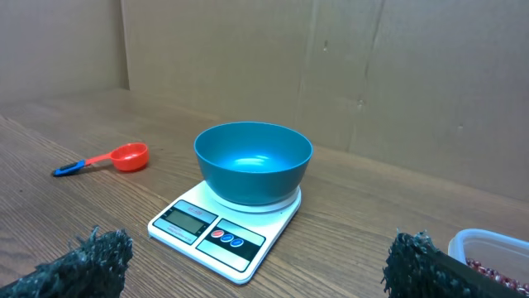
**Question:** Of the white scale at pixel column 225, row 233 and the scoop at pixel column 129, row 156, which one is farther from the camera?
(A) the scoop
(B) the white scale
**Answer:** (A)

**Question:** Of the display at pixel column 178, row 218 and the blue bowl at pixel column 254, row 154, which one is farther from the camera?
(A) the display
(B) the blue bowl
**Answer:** (B)

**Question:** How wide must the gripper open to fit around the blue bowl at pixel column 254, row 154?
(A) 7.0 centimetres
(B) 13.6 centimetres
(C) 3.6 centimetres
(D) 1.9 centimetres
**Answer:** (B)

